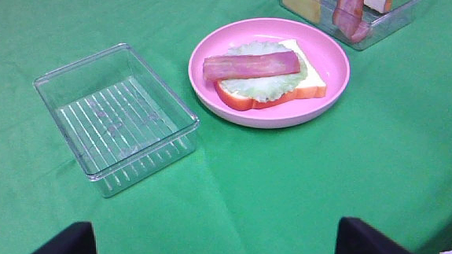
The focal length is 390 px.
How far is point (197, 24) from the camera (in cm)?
64.1
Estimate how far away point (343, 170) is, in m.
0.437
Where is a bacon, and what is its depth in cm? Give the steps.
Location: (279, 63)
Endpoints: (202, 69), (299, 62)
Span in pixels = √((299 - 202)² + (69 - 62)²) = 97 px
Real span ≈ 12.6 cm
Distance from the camera = focal length × real span / span in pixels = 390 × 12.6 / 97 = 50.7 cm
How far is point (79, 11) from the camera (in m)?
0.686
